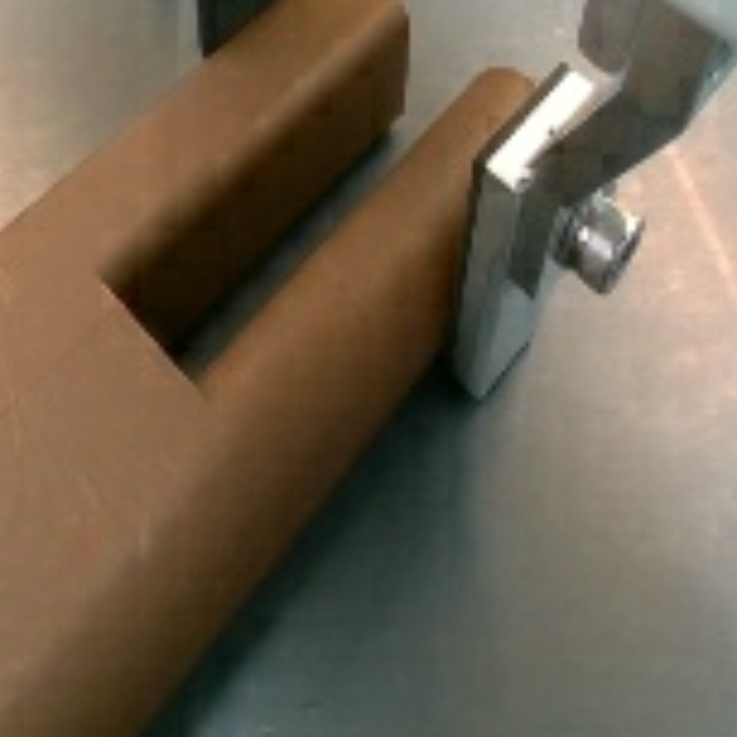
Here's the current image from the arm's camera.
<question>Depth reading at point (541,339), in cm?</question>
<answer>14.3</answer>
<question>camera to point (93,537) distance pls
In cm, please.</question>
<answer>10.2</answer>
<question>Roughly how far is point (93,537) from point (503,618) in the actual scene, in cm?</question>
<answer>6.2</answer>
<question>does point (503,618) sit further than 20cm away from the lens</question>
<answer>No.</answer>
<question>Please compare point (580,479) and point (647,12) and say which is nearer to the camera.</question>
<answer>point (647,12)</answer>
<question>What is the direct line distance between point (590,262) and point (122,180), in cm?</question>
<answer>8.2</answer>
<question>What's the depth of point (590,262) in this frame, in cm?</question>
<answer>12.0</answer>
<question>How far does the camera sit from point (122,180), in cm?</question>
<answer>13.5</answer>
